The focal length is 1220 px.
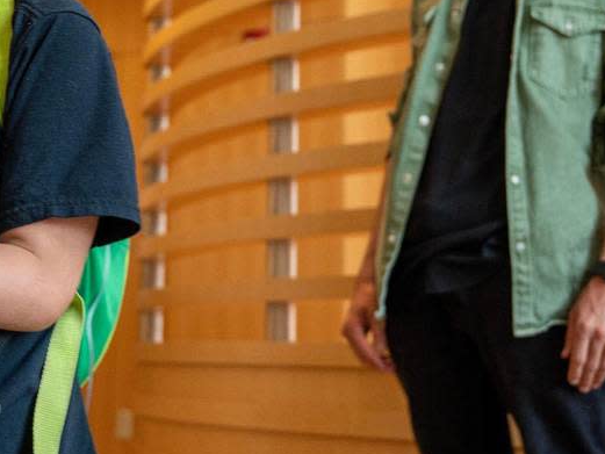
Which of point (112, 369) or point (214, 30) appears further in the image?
point (112, 369)

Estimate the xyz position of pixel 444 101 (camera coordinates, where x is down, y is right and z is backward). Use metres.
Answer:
(-0.20, 0.23, -1.97)

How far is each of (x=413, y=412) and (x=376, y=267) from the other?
25 centimetres

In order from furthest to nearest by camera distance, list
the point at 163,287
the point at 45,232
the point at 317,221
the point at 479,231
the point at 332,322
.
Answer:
the point at 332,322, the point at 163,287, the point at 317,221, the point at 479,231, the point at 45,232

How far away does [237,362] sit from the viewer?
8.58ft

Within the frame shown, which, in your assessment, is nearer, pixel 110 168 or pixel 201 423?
pixel 110 168

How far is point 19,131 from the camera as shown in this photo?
87 centimetres

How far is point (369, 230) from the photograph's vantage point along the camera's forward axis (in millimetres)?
2317

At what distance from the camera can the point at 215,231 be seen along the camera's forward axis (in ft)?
8.86

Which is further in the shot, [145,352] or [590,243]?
[145,352]

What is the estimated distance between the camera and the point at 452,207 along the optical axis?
1841 millimetres

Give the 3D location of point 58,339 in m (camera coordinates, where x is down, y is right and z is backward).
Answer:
(0.08, -0.18, -0.90)

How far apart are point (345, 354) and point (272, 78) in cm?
68

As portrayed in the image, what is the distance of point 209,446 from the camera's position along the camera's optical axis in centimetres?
271

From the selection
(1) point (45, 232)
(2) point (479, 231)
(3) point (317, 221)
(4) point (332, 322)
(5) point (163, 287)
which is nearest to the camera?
(1) point (45, 232)

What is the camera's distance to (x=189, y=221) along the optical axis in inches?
233

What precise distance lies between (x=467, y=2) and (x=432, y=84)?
152 millimetres

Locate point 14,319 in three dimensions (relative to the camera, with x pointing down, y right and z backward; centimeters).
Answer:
(6, -20, -83)

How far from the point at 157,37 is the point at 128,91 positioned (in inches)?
117

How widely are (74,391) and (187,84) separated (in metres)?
2.03

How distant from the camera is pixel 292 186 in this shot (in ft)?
8.68

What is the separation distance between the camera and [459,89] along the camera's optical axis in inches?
77.1

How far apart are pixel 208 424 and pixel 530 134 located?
3.87 ft
